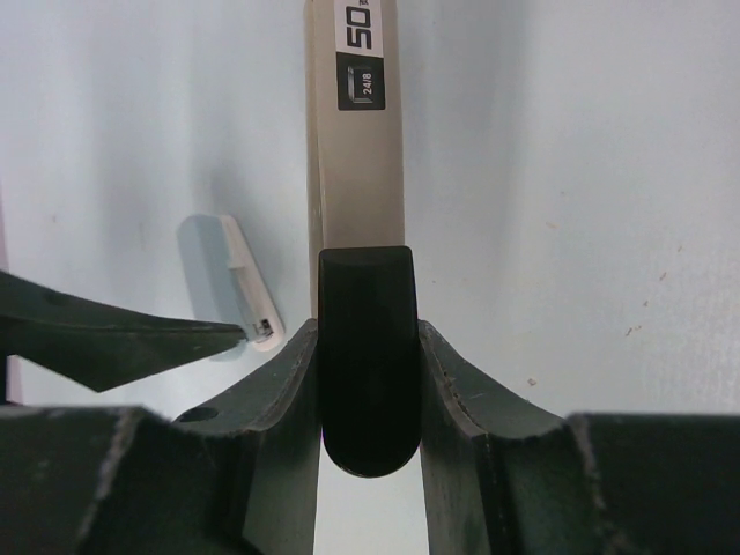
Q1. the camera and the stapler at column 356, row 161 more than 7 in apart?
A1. nope

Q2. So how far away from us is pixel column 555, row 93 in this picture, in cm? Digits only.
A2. 22.5

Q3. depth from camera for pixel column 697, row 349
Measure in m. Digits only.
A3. 0.210

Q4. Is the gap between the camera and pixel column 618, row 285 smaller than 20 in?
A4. yep

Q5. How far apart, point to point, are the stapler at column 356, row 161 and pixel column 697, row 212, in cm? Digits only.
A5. 17.1

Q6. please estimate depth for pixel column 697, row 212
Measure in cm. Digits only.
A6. 20.3

